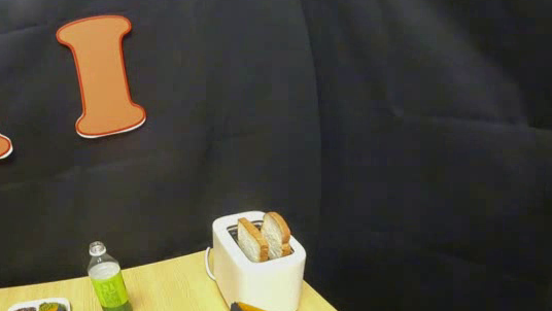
Give me the difference in range between the spot at pixel (302, 59) and the spot at pixel (41, 266), the first being farther. -> 24.2 centimetres
what is distance of the spot at pixel (229, 23) to the camera -> 76.4 centimetres
Which of the spot at pixel (193, 6) and the spot at pixel (345, 153) is the camera farther from? -> The spot at pixel (345, 153)
How far is the spot at pixel (82, 232) from me, looking through this camera? -> 69.7 centimetres
